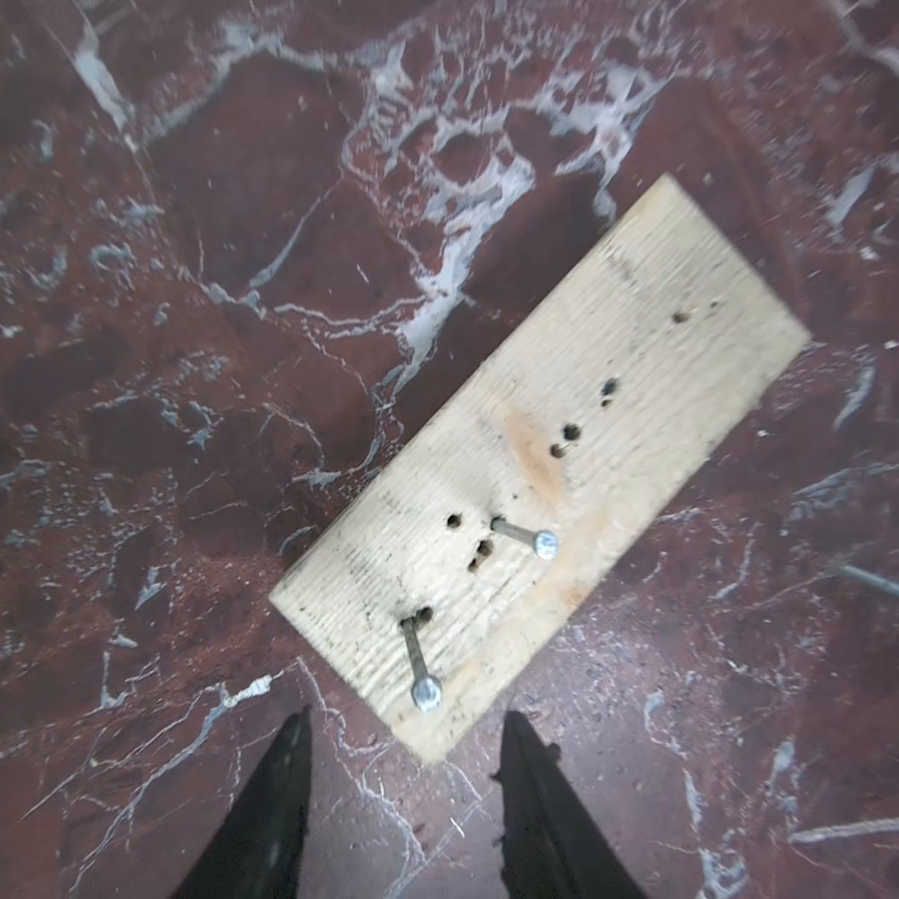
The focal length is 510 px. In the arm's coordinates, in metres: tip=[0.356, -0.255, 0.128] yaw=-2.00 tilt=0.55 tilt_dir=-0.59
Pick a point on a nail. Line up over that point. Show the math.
Nail: at (542, 541)
Where the gripper would land: (383, 623)
Offset right in the image ≈ 0.039 m
Offset up in the image ≈ 0.030 m
Image right, in the arm's axes = (cos(yaw), sin(yaw)) = (cos(-2.00), sin(-2.00)) = (-0.416, -0.909)
Image up, in the arm's axes = (-sin(yaw), cos(yaw)) = (0.909, -0.416)
Move = offset right × image right + offset up × image up = 0.039 × (-0.416, -0.909) + 0.030 × (0.909, -0.416) = (0.011, -0.048) m
New position = tip + move = (0.356, -0.255) + (0.011, -0.048) = (0.367, -0.303) m
Length of the move = √(0.011² + (-0.048)²) = 0.049 m
Lined up before the move (within 0.02 m)? 0.049 ≥ 0.02, so no
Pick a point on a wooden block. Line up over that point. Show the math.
Wooden block: at (662, 320)
Where the gripper would land: (383, 623)
Offset right in the image ≈ 0.101 m
Offset up in the image ≈ 0.099 m
Image right, in the arm's axes = (cos(yaw), sin(yaw)) = (cos(-2.00), sin(-2.00)) = (-0.416, -0.909)
Image up, in the arm's axes = (-sin(yaw), cos(yaw)) = (0.909, -0.416)
Move = offset right × image right + offset up × image up = 0.101 × (-0.416, -0.909) + 0.099 × (0.909, -0.416) = (0.048, -0.133) m
New position = tip + move = (0.356, -0.255) + (0.048, -0.133) = (0.404, -0.388) m
Length of the move = √(0.048² + (-0.133)²) = 0.141 m
Lined up before the move (within 0.02 m)? 0.141 ≥ 0.02, so no
